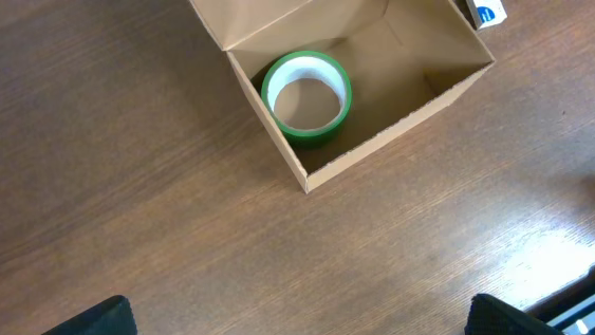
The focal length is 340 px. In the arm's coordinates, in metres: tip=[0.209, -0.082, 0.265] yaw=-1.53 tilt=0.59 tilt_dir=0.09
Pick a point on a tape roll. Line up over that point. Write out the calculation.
Tape roll: pixel (302, 64)
Going straight down, the gripper lands at: (312, 256)
Offset right in the image ~ -0.011 m
Offset up in the image ~ 0.200 m
Image right, in the arm's axes = (cos(yaw), sin(yaw)) = (cos(-1.53), sin(-1.53)) = (0.041, -0.999)
Image up, in the arm's axes = (-sin(yaw), cos(yaw)) = (0.999, 0.041)
Move = offset right * image right + offset up * image up = -0.011 * (0.041, -0.999) + 0.200 * (0.999, 0.041) = (0.199, 0.019) m
New position = tip + move = (0.209, -0.082) + (0.199, 0.019) = (0.408, -0.063) m
Distance to move = sqrt(0.199**2 + 0.019**2) = 0.200 m
Lined up before moving (within 0.02 m)? 0.200 >= 0.02, so no
